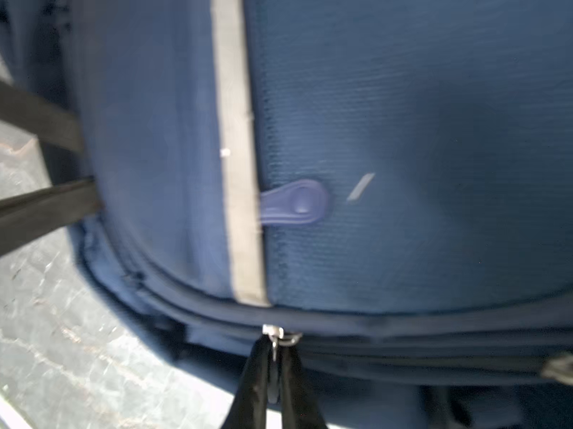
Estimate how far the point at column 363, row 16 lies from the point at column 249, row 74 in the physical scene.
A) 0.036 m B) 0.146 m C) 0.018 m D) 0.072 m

A

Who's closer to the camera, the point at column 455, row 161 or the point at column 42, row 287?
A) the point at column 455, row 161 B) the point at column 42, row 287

A

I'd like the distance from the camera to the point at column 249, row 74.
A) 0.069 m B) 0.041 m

A

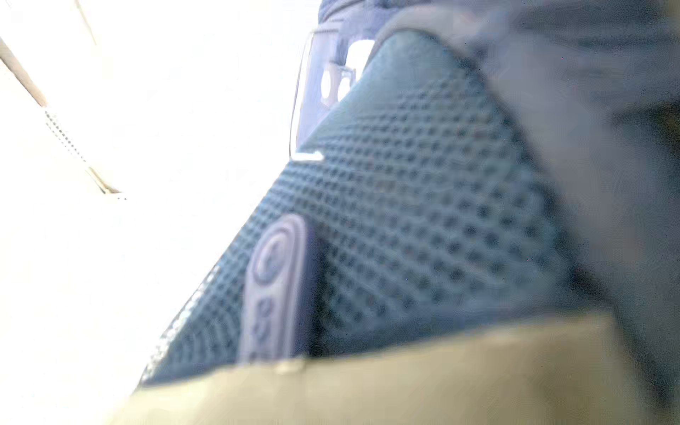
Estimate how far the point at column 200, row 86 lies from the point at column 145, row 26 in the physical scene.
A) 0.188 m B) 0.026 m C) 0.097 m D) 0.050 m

C

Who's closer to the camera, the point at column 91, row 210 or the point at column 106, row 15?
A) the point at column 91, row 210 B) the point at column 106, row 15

B

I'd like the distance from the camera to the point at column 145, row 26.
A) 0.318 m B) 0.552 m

A

